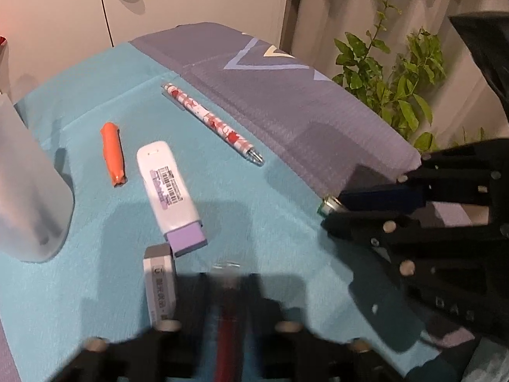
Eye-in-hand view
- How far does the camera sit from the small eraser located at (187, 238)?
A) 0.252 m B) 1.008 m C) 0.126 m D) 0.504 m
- C
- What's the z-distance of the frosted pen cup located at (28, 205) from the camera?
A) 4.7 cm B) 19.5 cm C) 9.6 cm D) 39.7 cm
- C
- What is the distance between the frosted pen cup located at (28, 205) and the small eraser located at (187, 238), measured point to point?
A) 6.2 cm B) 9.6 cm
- B
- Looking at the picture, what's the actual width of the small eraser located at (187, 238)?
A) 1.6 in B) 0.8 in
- B
